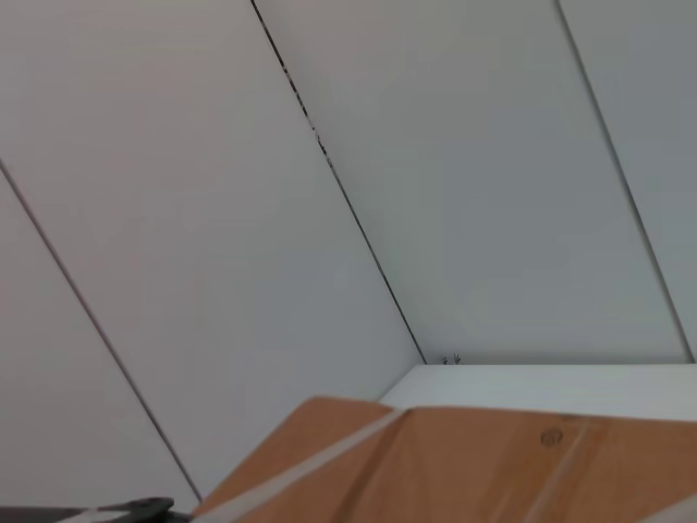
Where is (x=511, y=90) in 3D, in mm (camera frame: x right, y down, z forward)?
(165, -183, 706)

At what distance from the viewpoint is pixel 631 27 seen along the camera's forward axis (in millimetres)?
583

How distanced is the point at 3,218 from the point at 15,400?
0.654ft

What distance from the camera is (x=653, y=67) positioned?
587mm

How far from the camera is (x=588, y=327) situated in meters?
0.807

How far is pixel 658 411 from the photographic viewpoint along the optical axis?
681 millimetres

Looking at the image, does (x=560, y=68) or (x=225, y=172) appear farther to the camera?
(x=225, y=172)

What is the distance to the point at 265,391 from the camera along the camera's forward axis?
926 mm

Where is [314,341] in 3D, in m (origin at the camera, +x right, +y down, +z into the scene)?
(-0.062, 0.117, 0.983)

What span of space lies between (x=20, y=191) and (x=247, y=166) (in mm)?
295

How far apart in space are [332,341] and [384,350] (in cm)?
10.8

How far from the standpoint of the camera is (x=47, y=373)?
0.748 metres

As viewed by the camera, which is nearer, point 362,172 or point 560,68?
point 560,68

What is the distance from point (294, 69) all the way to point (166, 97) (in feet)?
0.652

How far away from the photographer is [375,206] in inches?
39.00

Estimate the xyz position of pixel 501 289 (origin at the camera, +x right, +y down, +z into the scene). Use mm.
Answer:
(195, 35, 884)

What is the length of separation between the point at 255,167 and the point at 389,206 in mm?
201

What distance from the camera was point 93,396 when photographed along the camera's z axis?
30.64 inches

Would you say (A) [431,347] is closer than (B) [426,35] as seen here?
No

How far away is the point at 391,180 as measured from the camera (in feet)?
3.051

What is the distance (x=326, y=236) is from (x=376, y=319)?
0.534 ft
